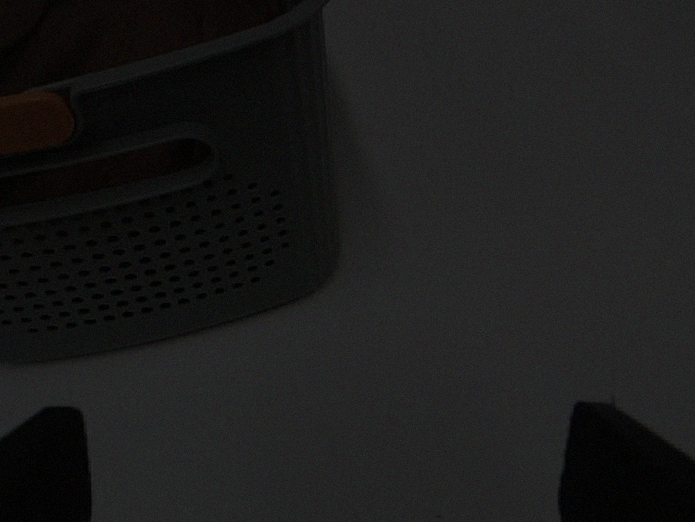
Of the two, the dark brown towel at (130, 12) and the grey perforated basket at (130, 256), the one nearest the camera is the grey perforated basket.
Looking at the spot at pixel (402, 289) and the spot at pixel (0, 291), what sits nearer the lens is the spot at pixel (0, 291).
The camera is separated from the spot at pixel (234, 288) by 16.3 inches.
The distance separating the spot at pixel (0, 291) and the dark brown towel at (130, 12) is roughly 7.3 inches.
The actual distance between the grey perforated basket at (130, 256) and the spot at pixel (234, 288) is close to 2.6 inches.
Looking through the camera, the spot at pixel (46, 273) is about 14.4 inches away.
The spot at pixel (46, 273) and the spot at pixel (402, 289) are 7.9 inches apart.
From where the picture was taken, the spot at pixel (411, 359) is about 16.6 inches away.
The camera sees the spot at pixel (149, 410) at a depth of 16.2 inches.
